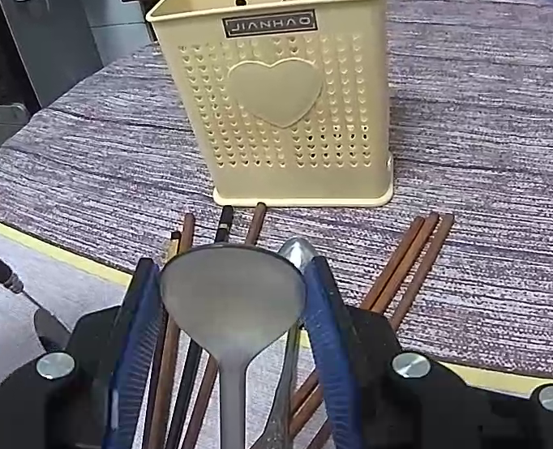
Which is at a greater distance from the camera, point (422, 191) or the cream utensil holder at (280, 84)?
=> Point (422, 191)
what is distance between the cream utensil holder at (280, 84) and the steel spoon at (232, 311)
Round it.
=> 0.19 m
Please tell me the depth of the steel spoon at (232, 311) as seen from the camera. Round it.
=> 0.13 m
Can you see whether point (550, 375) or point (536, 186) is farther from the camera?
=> Point (536, 186)
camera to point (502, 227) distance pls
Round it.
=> 0.31 m
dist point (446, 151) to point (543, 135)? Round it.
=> 0.09 m
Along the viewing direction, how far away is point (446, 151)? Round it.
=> 0.37 m
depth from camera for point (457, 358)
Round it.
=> 0.25 m
